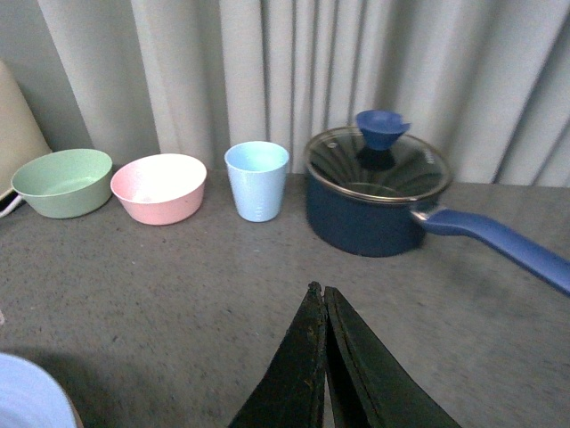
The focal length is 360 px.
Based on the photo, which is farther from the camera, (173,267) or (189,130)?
(189,130)

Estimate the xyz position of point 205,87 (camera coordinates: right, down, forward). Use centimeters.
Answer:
(-11.1, -18.1, 49.1)

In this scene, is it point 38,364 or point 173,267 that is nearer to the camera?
point 38,364

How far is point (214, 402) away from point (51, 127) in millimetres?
488

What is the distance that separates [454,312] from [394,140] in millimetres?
187

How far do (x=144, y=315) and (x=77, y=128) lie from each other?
1.149 ft

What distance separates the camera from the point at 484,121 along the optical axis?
19.37 inches

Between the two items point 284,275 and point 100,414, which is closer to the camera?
point 100,414

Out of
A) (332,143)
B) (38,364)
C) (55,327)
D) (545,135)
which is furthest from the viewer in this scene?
(545,135)

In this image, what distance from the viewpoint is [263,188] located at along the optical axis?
41.2cm

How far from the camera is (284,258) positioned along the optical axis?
39.9cm

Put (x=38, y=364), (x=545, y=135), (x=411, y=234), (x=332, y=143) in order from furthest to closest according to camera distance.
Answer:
(x=545, y=135)
(x=332, y=143)
(x=411, y=234)
(x=38, y=364)

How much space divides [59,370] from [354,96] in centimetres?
43.4

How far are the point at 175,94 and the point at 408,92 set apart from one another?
1.023 feet

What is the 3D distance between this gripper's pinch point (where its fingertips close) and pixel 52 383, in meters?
0.229

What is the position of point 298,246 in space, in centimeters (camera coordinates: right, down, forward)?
(1.6, 3.3, 41.6)

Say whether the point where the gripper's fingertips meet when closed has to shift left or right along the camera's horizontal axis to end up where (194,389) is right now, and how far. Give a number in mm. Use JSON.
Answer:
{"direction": "left", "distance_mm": 78}

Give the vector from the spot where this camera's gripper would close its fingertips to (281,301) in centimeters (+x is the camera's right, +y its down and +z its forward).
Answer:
(-1.1, 5.9, 24.6)

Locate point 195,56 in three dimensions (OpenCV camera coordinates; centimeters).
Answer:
(-11.8, -21.1, 46.1)

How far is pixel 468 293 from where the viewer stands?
36.2cm

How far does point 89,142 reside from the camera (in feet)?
1.760

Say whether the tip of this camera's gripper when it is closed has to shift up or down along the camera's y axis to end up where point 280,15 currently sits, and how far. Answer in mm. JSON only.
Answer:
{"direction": "up", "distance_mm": 254}

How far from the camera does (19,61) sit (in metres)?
0.469

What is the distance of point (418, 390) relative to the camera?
0.064 meters

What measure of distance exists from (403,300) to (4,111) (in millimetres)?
532

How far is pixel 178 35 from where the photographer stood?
1.423 ft

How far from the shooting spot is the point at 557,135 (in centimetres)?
49.3
